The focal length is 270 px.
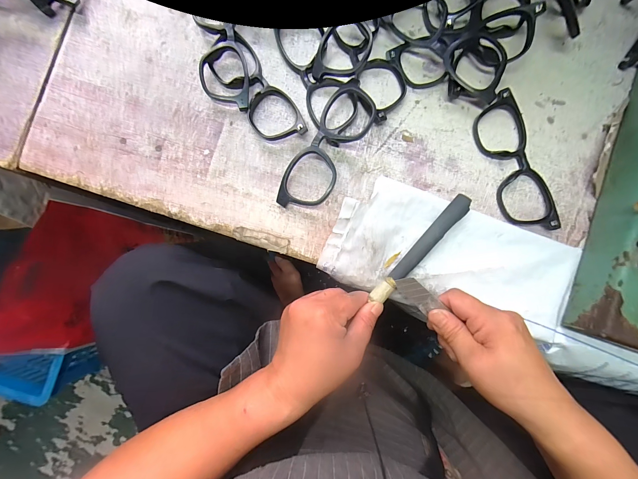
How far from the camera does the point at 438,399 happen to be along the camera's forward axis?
0.354 metres

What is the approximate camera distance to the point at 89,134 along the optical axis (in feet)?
0.911

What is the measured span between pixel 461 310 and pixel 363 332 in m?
0.083

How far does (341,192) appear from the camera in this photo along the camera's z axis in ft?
0.897

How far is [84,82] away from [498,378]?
0.458m

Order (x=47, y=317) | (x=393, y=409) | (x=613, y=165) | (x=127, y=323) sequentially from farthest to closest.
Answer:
1. (x=47, y=317)
2. (x=393, y=409)
3. (x=613, y=165)
4. (x=127, y=323)

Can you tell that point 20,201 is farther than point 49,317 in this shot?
No

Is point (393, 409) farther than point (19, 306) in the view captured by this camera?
No

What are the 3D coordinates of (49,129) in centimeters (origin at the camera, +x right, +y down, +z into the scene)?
(-27.5, -11.2, 27.8)

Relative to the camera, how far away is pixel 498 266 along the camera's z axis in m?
0.263

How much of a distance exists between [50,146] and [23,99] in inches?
2.40

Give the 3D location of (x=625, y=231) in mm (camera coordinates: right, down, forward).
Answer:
(264, -7, 235)

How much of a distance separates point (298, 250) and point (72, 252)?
0.545 meters

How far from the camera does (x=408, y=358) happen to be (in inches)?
16.03

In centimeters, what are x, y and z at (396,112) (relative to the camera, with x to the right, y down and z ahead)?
(7.8, -12.9, 27.7)

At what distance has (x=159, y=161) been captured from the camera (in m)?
0.276

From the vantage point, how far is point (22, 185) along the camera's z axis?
0.430 metres

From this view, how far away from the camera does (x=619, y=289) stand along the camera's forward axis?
0.741 ft

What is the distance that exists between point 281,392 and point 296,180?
0.190 metres

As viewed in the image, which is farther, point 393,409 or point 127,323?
point 393,409

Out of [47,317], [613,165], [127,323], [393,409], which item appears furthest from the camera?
[47,317]

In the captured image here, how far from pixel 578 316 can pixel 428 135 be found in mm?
217

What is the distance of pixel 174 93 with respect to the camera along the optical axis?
279mm
